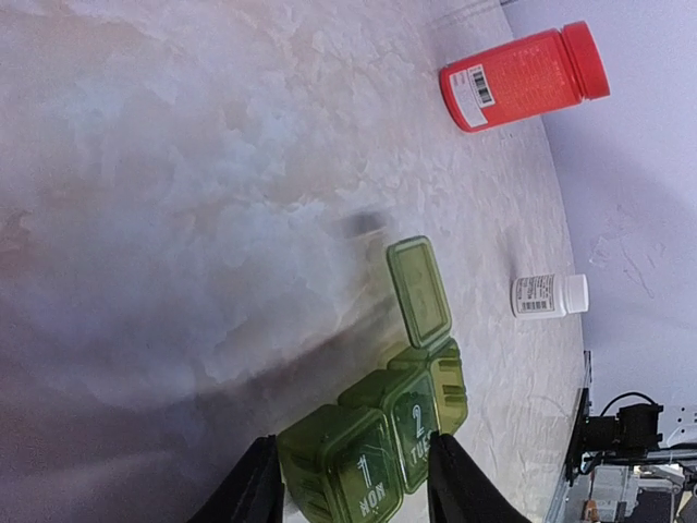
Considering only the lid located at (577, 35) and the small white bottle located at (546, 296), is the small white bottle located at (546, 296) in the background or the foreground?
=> the background
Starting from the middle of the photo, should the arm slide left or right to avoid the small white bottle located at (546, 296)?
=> left
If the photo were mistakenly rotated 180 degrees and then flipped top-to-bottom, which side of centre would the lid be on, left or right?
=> left
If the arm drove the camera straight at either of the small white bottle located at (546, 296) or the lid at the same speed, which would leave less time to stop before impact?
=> the lid
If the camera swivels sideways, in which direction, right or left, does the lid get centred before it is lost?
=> right
